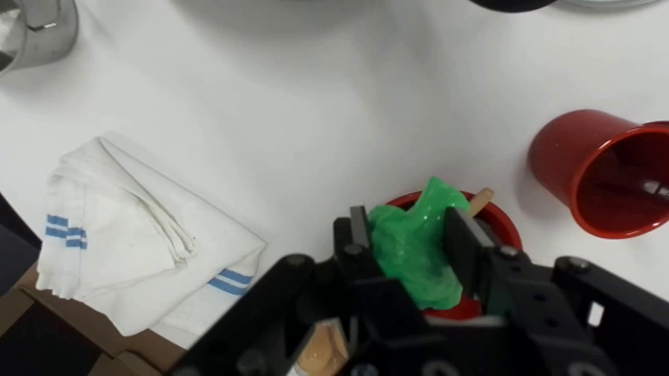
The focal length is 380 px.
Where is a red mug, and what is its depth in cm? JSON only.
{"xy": [600, 181], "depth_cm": 34.7}
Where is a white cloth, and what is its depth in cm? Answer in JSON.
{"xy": [142, 242], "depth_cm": 37.4}
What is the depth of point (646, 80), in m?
0.328
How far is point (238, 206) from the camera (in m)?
0.383
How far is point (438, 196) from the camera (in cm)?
16.2
